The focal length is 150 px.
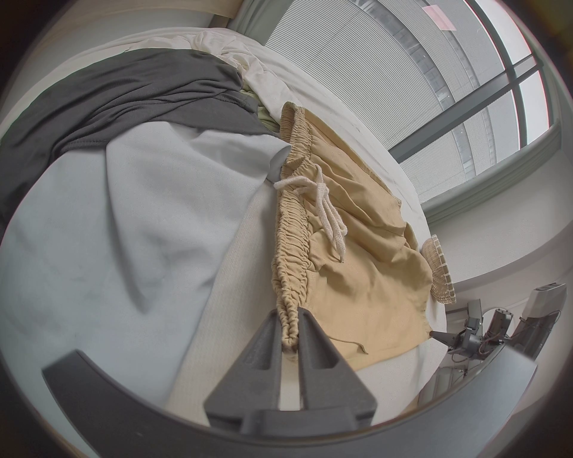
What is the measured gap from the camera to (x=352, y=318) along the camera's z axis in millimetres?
153

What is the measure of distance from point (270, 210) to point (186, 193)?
8.3 cm

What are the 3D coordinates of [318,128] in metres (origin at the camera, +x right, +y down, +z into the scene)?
(0.056, -0.174, 0.236)

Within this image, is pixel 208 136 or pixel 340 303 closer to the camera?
pixel 208 136

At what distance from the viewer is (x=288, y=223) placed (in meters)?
0.117

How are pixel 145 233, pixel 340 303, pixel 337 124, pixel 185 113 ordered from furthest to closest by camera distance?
pixel 337 124, pixel 340 303, pixel 185 113, pixel 145 233

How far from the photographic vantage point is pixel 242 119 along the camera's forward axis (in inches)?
5.64

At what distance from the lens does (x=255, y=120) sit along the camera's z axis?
6.21 inches

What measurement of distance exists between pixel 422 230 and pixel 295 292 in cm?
90.0

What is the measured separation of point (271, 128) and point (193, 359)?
28.7 centimetres

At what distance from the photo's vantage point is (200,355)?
0.078 meters

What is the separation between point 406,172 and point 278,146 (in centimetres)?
158.5

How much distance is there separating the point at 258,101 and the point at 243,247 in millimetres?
221

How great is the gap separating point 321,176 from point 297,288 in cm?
10.6

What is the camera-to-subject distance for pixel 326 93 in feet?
1.968

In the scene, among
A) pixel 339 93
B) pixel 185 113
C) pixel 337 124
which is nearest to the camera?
pixel 185 113

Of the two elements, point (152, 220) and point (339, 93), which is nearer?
point (152, 220)

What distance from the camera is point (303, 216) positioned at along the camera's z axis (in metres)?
0.129

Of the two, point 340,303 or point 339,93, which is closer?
point 340,303

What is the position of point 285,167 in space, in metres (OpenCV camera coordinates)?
(-0.001, -0.065, 0.157)

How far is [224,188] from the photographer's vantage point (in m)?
0.119

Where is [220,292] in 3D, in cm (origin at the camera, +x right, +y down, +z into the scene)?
(-4.9, 4.7, 10.4)

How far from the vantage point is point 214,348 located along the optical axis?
3.33 inches
